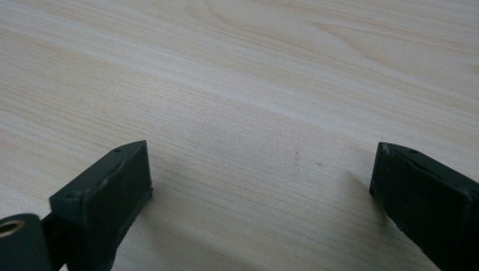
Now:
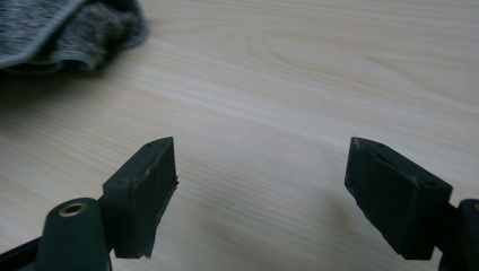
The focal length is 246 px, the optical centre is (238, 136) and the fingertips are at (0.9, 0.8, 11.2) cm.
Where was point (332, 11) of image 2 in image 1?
out of view
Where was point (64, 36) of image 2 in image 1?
out of view
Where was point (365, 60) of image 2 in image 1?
[309, 25]
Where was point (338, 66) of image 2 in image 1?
[281, 29]
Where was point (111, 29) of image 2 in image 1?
out of view
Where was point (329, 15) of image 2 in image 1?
out of view
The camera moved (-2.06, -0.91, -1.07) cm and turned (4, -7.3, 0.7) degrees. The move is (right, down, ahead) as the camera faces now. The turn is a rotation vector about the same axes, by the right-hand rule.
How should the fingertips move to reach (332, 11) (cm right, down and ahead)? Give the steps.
In image 1: out of view, so can't triangulate
Depth ≈ 18.4 cm
Right of the camera = (x - centre x) * depth / focal length = (332 - 238) * 18.4 / 246 = 7.0 cm
Down from the camera = (y - centre y) * depth / focal length = (11 - 136) * 18.4 / 246 = -9.3 cm
Offset = (right, down, depth) - fingertips = (7.0, -9.3, 18.4) - (0.9, 0.8, 11.2) = (6.1, -10.1, 7.2) cm
Is that point where the fingertips would close? no
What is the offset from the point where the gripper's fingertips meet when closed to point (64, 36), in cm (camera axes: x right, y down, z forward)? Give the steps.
In image 1: out of view, so can't triangulate
Depth ≈ 14.3 cm
Right of the camera = (x - centre x) * depth / focal length = (64 - 238) * 14.3 / 246 = -10.1 cm
Down from the camera = (y - centre y) * depth / focal length = (36 - 136) * 14.3 / 246 = -5.8 cm
Offset = (right, down, depth) - fingertips = (-10.1, -5.8, 14.3) - (0.9, 0.8, 11.2) = (-11.0, -6.6, 3.1) cm
Is that point where the fingertips would close? no
